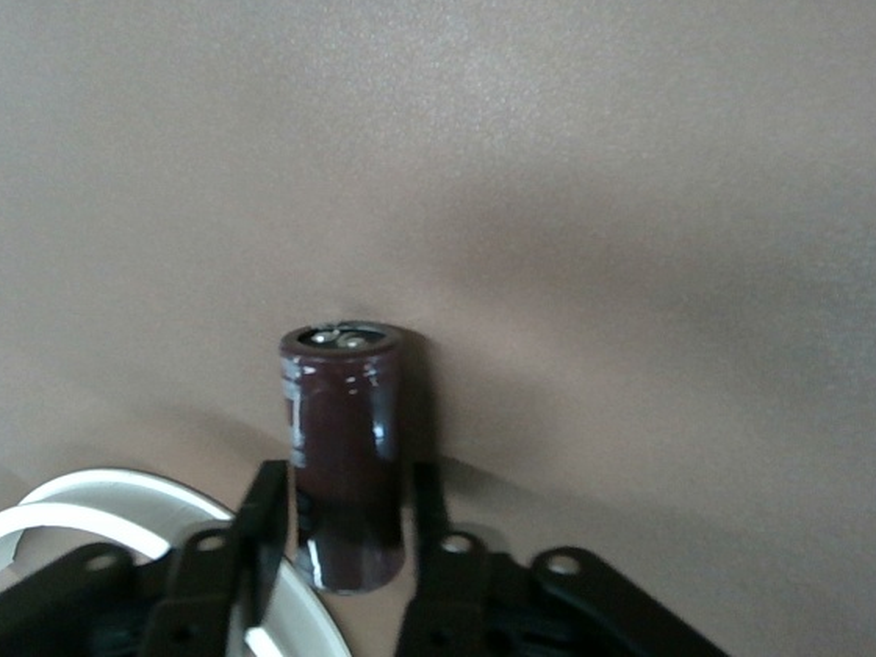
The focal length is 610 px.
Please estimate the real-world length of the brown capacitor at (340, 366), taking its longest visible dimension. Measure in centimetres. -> 6 cm
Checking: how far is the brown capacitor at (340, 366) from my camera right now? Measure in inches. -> 5 in
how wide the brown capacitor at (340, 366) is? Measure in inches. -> 1 in
